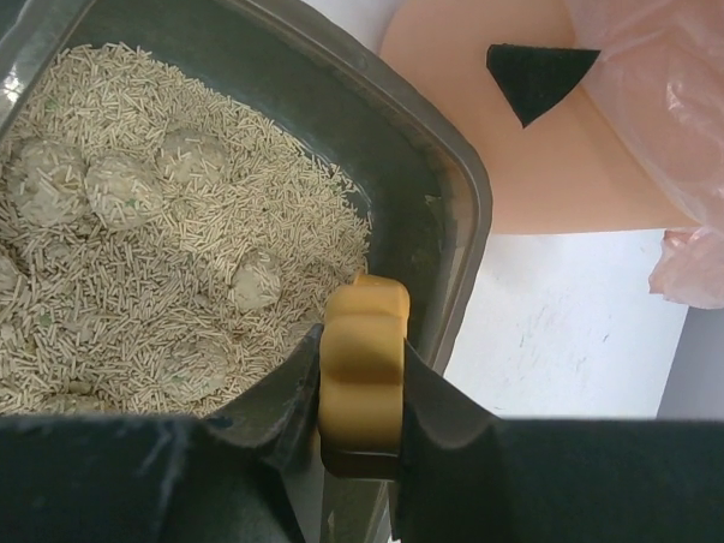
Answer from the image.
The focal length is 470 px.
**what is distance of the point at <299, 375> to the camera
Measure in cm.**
Maybe 9.9 cm.

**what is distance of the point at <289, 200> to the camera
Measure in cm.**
Maybe 29.6 cm.

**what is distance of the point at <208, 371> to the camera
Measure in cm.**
Maybe 25.1 cm.

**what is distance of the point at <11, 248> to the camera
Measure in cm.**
Maybe 20.6 cm.

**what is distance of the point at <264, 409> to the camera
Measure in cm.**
Maybe 8.1 cm.

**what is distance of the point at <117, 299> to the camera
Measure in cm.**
Maybe 22.8 cm.

